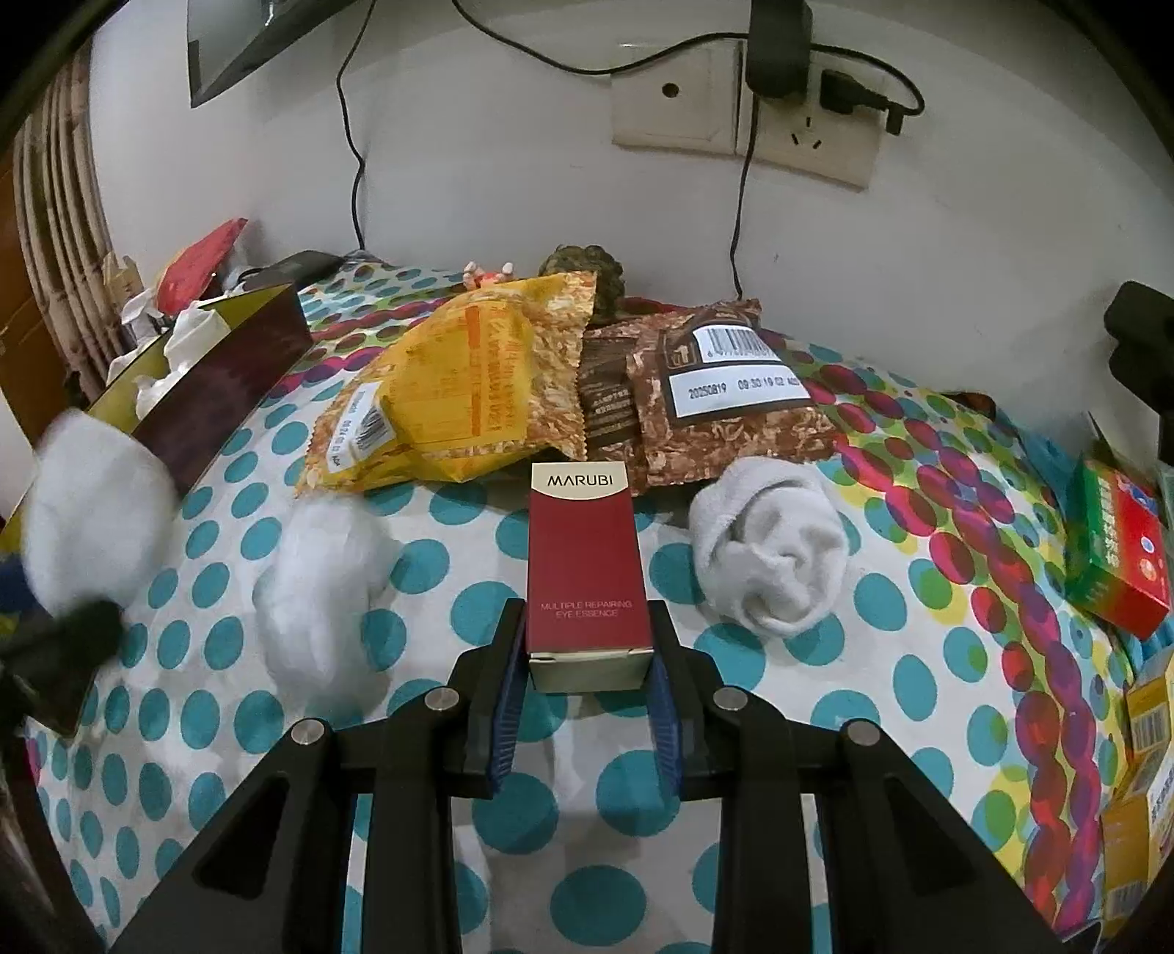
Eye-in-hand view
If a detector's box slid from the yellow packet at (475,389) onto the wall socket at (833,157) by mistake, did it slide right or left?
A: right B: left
A
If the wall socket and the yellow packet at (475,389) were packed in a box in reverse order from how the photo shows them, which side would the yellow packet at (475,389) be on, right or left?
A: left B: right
B
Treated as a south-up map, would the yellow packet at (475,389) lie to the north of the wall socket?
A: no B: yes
B
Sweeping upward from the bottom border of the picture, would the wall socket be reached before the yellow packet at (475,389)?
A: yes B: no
B
